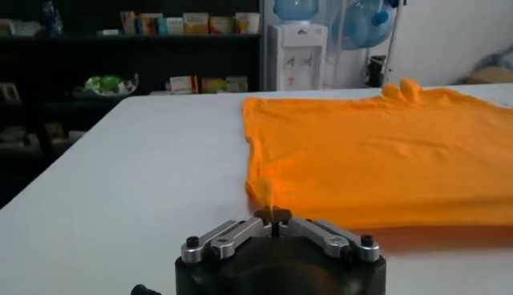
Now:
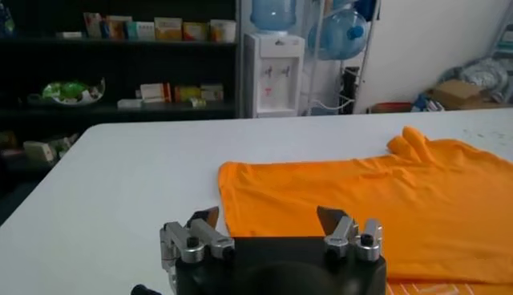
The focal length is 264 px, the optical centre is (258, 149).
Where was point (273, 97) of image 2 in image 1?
[296, 86]
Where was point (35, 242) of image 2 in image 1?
[81, 173]
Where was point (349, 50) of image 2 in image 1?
[374, 37]
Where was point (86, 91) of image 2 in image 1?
[121, 84]
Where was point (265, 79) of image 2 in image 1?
[288, 69]
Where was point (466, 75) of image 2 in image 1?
[507, 62]
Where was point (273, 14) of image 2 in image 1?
[296, 3]
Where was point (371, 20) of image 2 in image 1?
[397, 6]
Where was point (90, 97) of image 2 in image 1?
[126, 89]
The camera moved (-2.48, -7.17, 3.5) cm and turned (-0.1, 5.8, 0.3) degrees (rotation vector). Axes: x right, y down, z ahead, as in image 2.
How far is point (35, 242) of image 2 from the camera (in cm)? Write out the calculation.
Match in image 1: (81, 173)
Lens distortion: small
Corrected for the turn = (81, 173) rotated by (0.1, -5.8, -0.3) degrees = (39, 175)
Disparity in y = 175 − 242 = -67 px
Pixels from centre = 175 − 149 = 26 px
Depth = (focal length × move down − pixels from centre × move ahead) ÷ disparity = (264 × (-7.17) − 26 × 3.5) ÷ (-67) = (-1892.88 − 91) ÷ (-67) = -1983.88 ÷ (-67) = 29.6 cm
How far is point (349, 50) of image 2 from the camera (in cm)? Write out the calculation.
Match in image 1: (374, 37)
Lens distortion: small
Corrected for the turn = (374, 37) rotated by (0.1, -5.8, -0.3) degrees = (343, 40)
Disparity in y = 40 − 50 = -10 px
Pixels from centre = 40 − 149 = -109 px
Depth = (focal length × move down − pixels from centre × move ahead) ÷ disparity = (264 × (-7.17) − (-109) × 3.5) ÷ (-10) = (-1892.88 − (-381.5)) ÷ (-10) = -1511.38 ÷ (-10) = 151.1 cm
